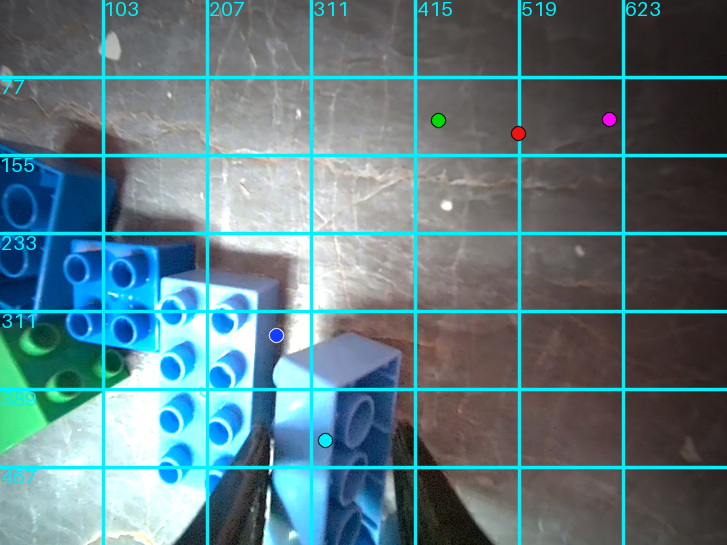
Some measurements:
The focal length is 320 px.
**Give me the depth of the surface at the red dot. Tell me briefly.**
Estimated at 3.7 in.

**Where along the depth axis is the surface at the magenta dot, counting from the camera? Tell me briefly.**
Approximately 3.7 in.

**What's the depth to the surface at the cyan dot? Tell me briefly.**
Roughly 3.0 in.

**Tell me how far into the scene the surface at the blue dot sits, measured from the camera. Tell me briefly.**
Roughly 4.3 in from the viewpoint.

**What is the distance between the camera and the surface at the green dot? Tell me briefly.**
Roughly 3.8 in from the viewpoint.

